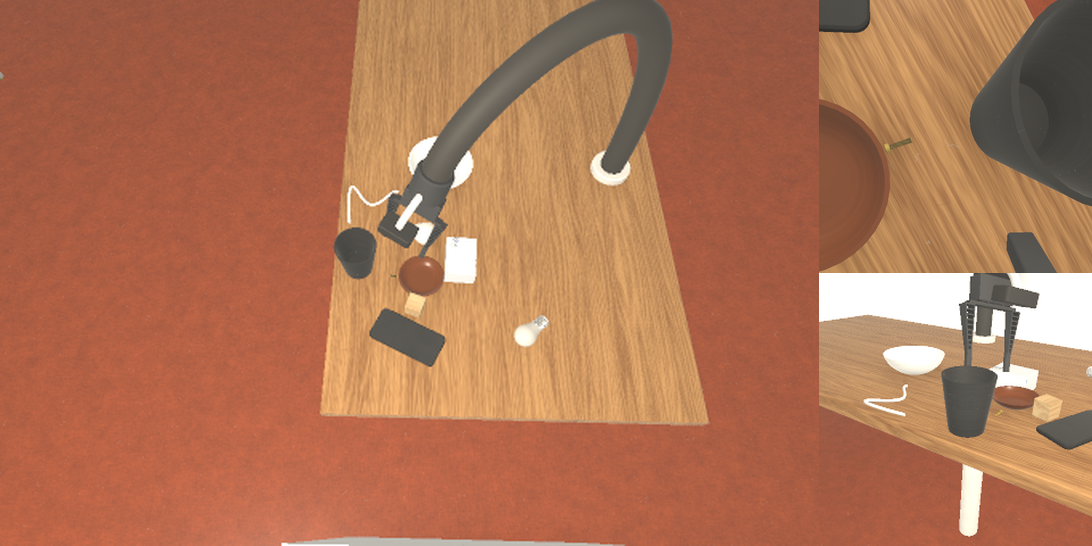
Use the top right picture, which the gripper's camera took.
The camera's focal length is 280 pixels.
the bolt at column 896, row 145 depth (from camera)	180 millimetres
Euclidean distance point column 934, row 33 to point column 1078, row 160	123 millimetres
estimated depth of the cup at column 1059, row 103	195 millimetres
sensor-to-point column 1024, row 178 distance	205 millimetres
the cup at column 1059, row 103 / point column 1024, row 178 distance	57 millimetres
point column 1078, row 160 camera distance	164 millimetres
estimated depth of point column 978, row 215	196 millimetres
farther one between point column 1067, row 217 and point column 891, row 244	Point column 1067, row 217
